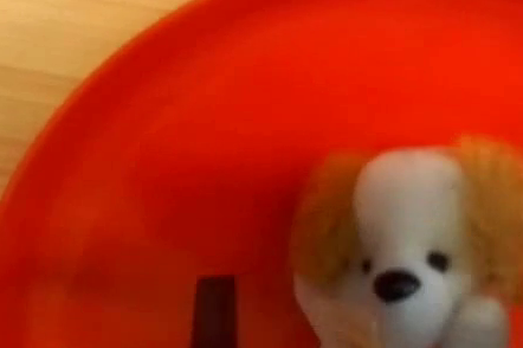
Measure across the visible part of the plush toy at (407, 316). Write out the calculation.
Real size ≈ 4.4 cm
Endpoints: (302, 311), (509, 321)
Size in pixels = sqrt((509 - 302)^2 + (321 - 311)^2) = 207 px
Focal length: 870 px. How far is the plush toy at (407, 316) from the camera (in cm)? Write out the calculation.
Depth = focal length * real size / size in pixels = 870 * 4.4 / 207 = 18.5 cm
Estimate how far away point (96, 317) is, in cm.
20.4
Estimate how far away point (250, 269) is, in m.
0.200
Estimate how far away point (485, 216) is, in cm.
18.3
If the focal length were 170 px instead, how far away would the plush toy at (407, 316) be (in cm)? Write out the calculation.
Depth = focal length * real size / size in pixels = 170 * 4.4 / 207 = 3.6 cm
